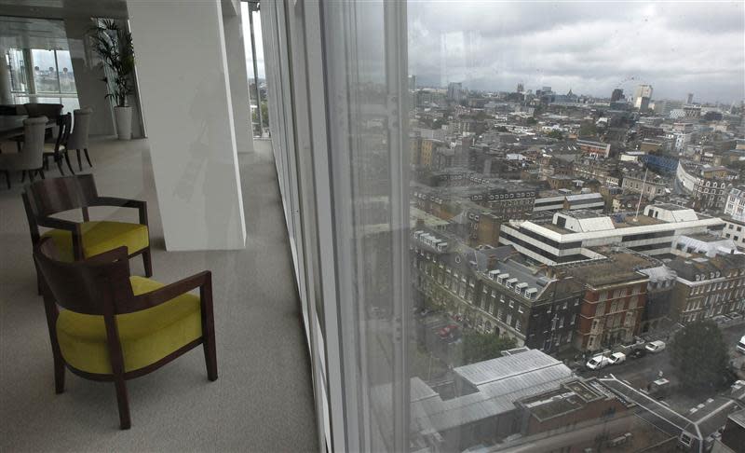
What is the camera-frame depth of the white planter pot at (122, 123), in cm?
451.4
